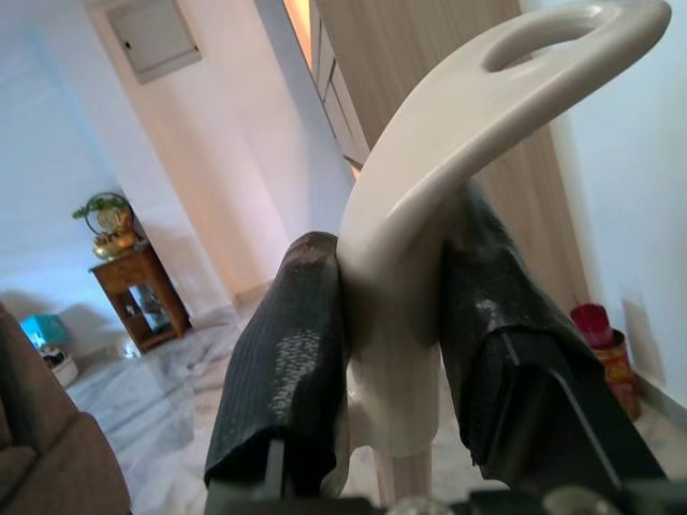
[request] Find the depth of the spot at pixel column 644, row 346.
[reply] 40 inches
[request] Compute the depth of the spot at pixel column 551, row 172 in camera coordinates.
[reply] 43 inches
[request] Looking at this photo, what's the depth of the spot at pixel column 400, row 397?
[reply] 4 inches
